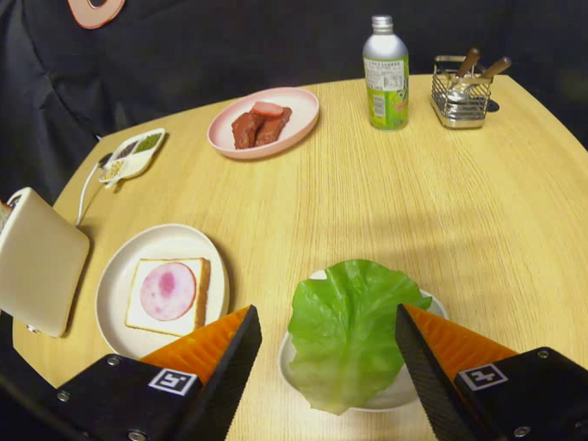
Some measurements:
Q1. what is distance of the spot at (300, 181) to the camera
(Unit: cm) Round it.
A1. 38 cm

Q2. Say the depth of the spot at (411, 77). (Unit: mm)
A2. 463 mm

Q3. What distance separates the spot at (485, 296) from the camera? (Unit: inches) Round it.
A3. 8 in

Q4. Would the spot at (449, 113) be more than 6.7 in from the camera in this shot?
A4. yes

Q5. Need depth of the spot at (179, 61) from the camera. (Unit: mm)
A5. 610 mm

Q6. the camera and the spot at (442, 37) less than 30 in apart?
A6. yes

